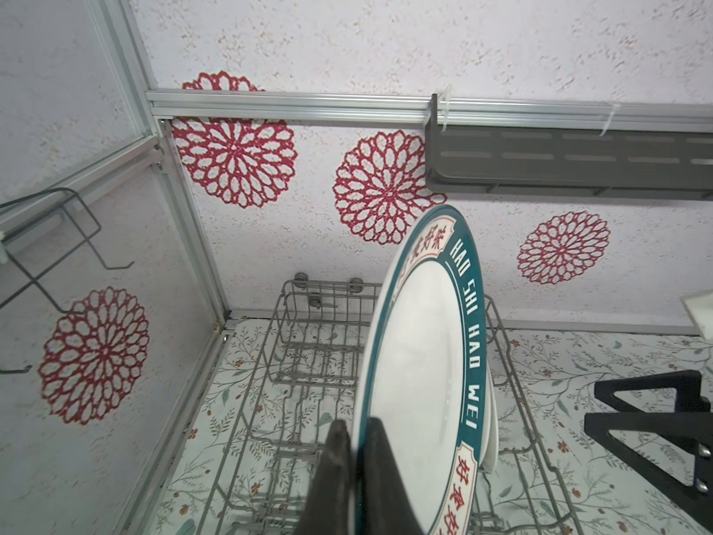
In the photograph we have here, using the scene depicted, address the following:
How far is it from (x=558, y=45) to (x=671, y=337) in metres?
0.647

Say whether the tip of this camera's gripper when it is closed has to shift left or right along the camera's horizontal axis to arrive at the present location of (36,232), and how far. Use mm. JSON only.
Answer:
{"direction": "left", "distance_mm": 318}

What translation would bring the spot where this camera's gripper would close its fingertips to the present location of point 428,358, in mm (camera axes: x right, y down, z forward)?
(42, 1, 85)

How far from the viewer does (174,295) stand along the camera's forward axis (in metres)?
0.574

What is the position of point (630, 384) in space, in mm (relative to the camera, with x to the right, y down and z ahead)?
(263, 104, 285)

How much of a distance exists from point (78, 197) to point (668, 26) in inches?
29.68

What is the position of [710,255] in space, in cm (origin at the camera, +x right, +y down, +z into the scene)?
(71.1, -2.4, 59.6)

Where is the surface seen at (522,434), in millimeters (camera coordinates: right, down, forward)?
(278, 262, 500)

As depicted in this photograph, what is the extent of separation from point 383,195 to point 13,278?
485mm

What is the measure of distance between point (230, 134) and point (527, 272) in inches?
25.04

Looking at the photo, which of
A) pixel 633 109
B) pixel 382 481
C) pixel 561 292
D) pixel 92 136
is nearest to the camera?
pixel 382 481

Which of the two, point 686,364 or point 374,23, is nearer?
point 374,23

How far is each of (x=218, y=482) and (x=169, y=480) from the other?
0.240 ft

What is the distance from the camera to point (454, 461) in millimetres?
191

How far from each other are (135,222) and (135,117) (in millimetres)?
147

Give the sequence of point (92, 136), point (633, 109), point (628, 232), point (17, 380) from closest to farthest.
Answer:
point (17, 380) < point (92, 136) < point (633, 109) < point (628, 232)

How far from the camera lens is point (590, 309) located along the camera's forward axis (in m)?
0.699

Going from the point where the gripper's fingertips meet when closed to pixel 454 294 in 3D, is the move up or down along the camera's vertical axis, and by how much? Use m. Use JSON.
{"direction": "up", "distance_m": 0.033}

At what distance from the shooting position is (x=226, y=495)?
43.2cm

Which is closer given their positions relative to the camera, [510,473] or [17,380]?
[17,380]

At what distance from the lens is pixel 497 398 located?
0.545m

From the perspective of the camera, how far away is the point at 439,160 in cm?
42.5

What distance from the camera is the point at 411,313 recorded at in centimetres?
16.1

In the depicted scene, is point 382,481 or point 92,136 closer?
point 382,481

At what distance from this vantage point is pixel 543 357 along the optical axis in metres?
0.613

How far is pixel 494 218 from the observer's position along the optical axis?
571 mm

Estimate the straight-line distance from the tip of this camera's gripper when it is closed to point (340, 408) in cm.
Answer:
47.3
